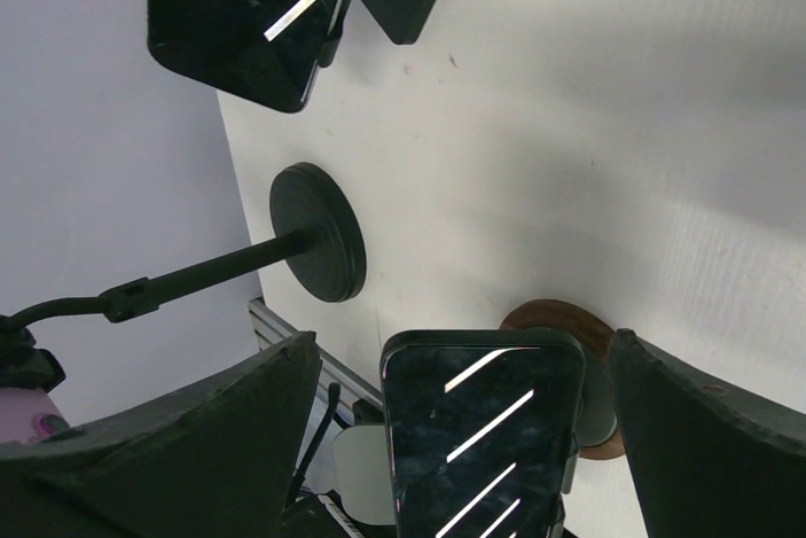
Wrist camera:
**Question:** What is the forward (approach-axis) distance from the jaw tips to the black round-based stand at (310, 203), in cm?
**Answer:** 19.0 centimetres

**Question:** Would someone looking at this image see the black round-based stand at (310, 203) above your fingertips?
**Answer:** yep

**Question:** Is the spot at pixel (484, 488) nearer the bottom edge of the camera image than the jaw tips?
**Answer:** yep

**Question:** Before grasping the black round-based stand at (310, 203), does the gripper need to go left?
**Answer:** yep

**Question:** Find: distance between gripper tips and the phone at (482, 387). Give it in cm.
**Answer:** 3.2 centimetres

